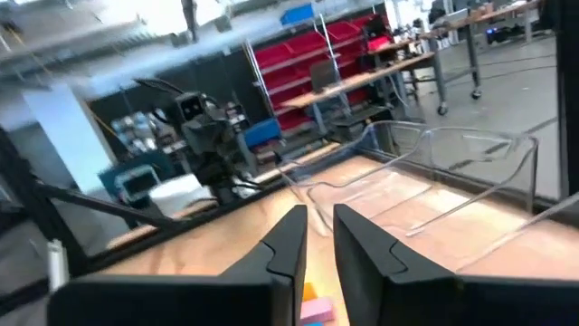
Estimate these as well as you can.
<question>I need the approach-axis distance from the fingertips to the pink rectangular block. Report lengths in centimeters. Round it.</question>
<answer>16 centimetres.</answer>
